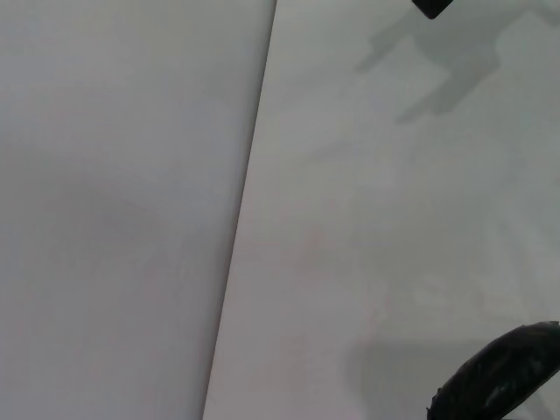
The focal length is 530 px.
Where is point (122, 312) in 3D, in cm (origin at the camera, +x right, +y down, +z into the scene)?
(-10.1, 6.7, 35.8)

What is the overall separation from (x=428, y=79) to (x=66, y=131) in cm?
27.3

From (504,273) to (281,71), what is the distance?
0.283m

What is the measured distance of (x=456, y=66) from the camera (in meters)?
0.415

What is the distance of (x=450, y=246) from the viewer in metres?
0.366

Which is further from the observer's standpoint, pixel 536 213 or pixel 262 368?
pixel 262 368

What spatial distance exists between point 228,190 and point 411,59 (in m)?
0.187

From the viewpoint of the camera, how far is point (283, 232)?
17.59 inches

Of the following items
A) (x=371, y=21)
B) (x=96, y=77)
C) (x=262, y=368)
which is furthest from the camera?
(x=371, y=21)

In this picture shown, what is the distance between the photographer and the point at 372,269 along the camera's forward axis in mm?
390

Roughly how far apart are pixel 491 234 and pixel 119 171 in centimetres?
25.0

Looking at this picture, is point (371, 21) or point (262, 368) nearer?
point (262, 368)

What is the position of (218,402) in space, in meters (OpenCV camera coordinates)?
(-0.044, 0.150, 0.422)

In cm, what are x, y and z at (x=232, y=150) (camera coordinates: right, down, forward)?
(-3.7, -5.5, 47.2)

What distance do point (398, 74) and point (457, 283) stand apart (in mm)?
184

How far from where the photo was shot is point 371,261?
0.393 metres

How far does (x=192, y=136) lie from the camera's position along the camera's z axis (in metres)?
0.425

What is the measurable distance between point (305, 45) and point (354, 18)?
5.1 cm

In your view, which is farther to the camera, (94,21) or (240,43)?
(240,43)

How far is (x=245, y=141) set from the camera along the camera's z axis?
490mm

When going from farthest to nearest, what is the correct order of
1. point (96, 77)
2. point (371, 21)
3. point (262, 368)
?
point (371, 21), point (262, 368), point (96, 77)

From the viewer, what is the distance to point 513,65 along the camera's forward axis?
391 mm

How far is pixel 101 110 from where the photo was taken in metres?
0.346
